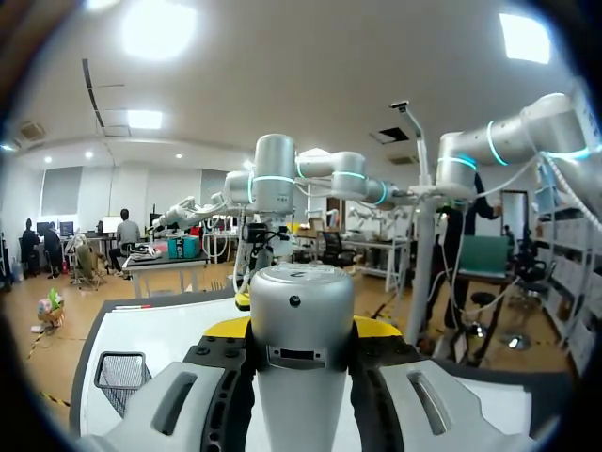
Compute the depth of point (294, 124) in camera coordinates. 9.6 feet
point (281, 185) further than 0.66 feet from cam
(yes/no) Yes
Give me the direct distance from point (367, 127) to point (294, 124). 3.9 feet
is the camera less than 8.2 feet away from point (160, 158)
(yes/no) No
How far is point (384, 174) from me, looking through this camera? 15.0 feet
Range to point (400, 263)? 10.6 feet
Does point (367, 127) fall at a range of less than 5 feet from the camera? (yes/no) No
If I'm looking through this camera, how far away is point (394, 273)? 10.0 feet
